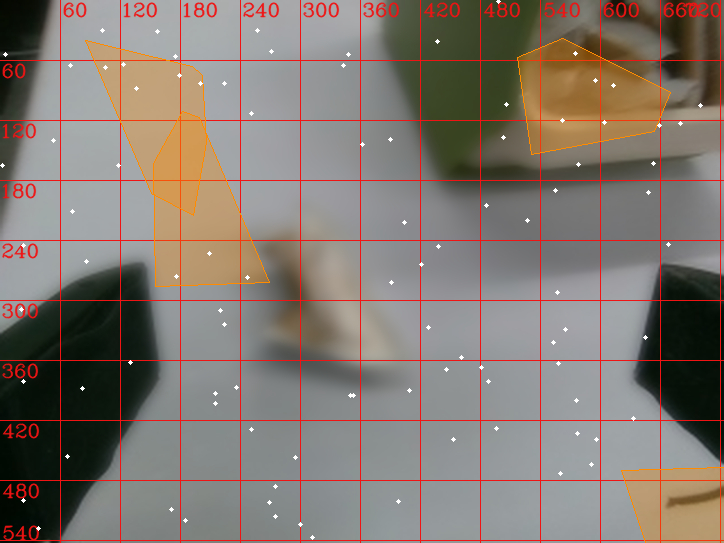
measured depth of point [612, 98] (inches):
6
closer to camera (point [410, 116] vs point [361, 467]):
point [361, 467]
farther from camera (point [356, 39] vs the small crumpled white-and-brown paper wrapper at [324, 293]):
point [356, 39]
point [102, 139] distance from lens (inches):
8
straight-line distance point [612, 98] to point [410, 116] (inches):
4
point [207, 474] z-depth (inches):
6
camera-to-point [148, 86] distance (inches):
9
